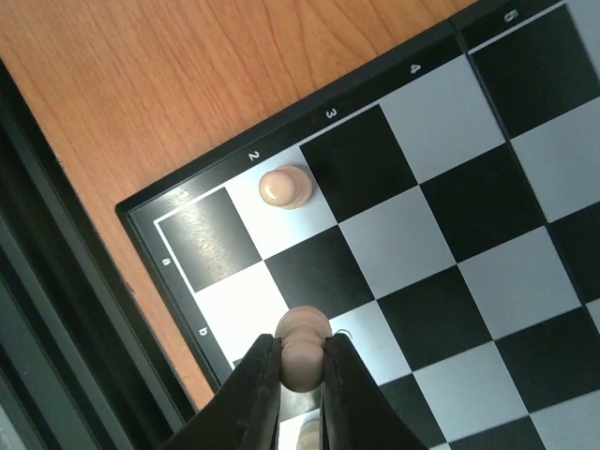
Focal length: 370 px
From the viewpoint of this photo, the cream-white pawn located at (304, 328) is 95 millimeters away.
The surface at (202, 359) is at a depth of 149 millimeters.
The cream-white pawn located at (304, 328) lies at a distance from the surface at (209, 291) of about 62 millimeters.
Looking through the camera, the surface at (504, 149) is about 123 millimeters away.
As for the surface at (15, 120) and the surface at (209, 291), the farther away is the surface at (15, 120).
